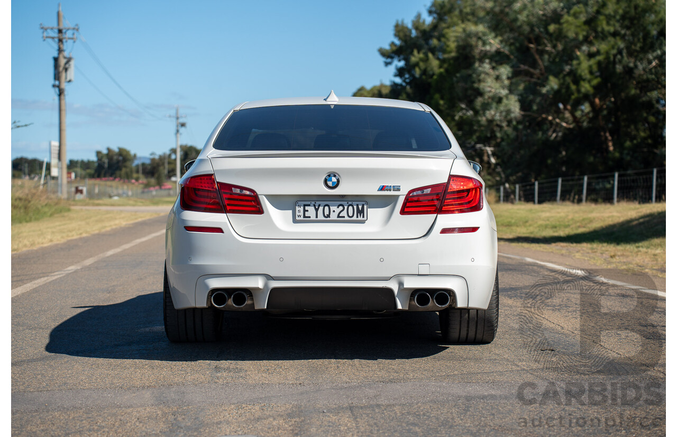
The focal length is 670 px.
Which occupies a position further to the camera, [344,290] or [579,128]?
[579,128]

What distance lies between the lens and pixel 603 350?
455 centimetres

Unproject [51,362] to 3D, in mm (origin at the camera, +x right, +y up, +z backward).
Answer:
(-1830, -917, -4281)

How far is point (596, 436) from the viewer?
297 centimetres

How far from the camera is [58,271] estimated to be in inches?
344

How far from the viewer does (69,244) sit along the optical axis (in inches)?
512

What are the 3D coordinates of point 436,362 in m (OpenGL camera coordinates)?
(0.62, -0.91, -4.26)

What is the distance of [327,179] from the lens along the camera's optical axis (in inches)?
158

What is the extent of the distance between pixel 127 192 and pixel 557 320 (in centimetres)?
7625

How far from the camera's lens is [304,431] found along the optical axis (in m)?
3.03

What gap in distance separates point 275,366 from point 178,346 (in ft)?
2.87

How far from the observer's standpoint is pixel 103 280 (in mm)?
7984

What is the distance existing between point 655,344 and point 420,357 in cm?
174

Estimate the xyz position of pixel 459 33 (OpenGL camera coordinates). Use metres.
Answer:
(6.43, 9.82, -35.72)

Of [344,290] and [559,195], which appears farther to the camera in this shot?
[559,195]

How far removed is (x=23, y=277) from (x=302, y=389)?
5885 millimetres

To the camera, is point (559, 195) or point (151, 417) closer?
point (151, 417)

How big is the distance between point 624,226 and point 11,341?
13214 mm

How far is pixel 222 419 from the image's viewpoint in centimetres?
319

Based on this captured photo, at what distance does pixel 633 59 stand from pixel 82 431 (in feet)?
103

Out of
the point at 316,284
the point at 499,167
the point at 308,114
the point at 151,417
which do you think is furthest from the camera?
the point at 499,167

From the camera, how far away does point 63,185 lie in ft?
129

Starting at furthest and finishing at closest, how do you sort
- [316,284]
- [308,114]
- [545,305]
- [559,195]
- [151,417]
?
[559,195] > [545,305] > [308,114] > [316,284] > [151,417]
